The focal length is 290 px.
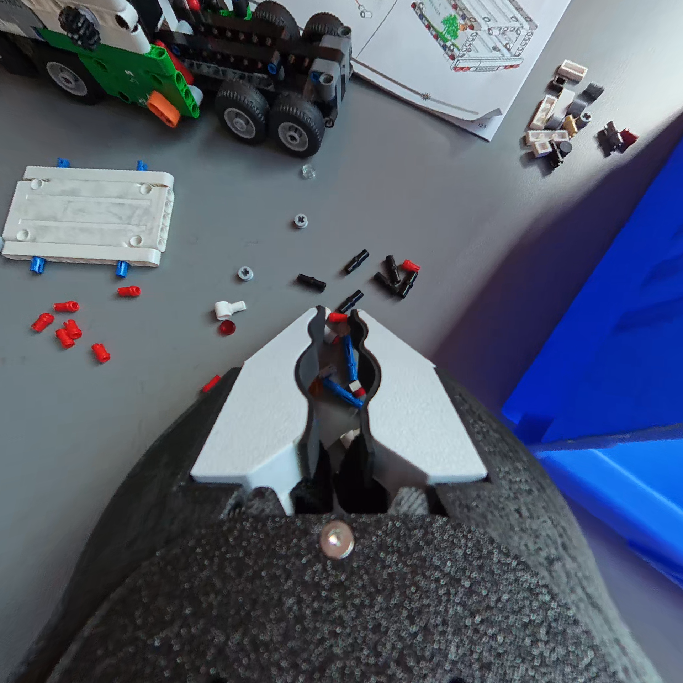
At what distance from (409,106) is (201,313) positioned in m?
0.184

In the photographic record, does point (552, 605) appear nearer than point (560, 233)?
Yes

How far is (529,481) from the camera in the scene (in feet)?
0.204

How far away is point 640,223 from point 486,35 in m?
0.160

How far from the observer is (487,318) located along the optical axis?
0.159m

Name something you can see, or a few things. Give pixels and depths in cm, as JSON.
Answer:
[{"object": "blue bin", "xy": [606, 347], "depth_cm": 9.9}, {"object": "grey table", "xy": [192, 356], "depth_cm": 15.6}]

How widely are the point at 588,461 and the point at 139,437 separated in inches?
7.68

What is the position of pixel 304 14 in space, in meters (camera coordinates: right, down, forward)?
(-0.025, -0.219, 0.192)

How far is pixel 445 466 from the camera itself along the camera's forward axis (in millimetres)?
65

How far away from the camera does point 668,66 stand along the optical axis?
0.186 m

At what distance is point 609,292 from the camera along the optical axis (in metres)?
0.127

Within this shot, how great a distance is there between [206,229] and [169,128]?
7.6 centimetres

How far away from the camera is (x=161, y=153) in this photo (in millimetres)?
179

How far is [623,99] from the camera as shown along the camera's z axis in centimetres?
18.2

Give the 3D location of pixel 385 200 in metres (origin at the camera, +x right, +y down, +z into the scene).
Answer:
(0.027, -0.085, 0.172)

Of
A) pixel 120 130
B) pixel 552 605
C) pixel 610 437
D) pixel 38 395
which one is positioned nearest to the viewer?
pixel 552 605

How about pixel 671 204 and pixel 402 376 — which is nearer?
pixel 402 376

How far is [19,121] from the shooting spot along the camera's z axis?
184 mm
